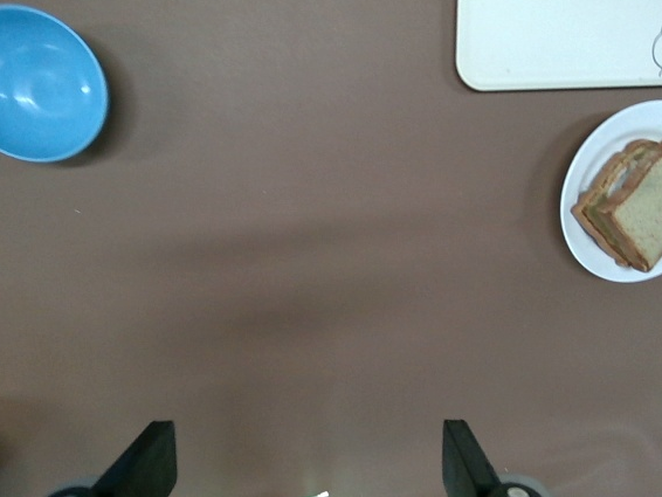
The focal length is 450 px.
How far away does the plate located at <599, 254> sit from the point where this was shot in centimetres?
Roughly 57.2 cm.
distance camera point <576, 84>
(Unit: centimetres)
Roughly 52.7 cm.
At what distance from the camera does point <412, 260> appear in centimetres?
Roughly 56.1 cm.
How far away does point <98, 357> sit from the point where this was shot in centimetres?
Roughly 54.4 cm.
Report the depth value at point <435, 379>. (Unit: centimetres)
Roughly 60.8 cm.
